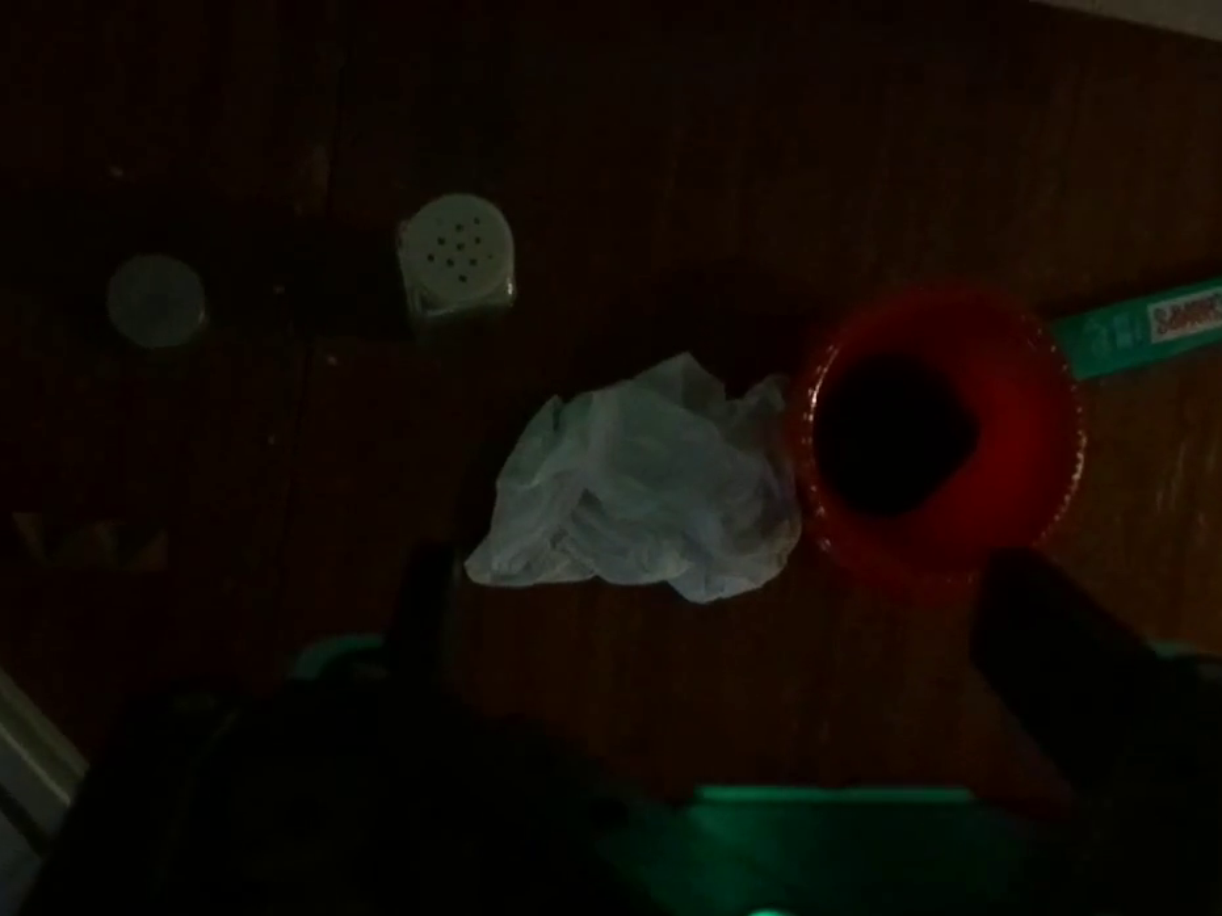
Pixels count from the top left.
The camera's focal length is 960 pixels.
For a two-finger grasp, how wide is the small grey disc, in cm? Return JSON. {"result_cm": 4.3}
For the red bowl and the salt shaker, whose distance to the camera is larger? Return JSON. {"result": "red bowl"}
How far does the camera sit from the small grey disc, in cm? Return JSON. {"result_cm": 43.8}
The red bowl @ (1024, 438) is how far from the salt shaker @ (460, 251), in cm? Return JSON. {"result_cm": 30.2}
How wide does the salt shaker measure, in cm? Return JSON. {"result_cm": 4.4}
